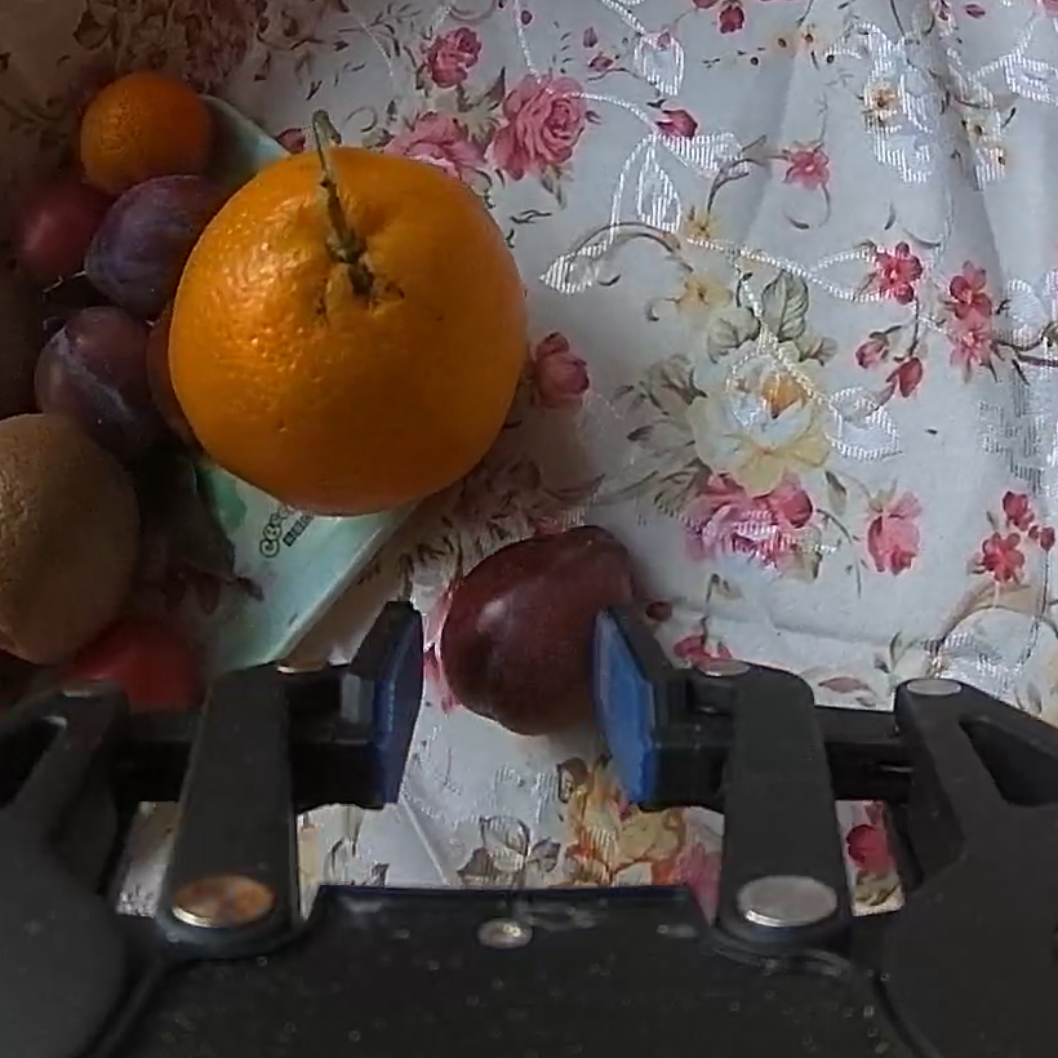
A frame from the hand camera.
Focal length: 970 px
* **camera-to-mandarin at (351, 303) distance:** 6 in.
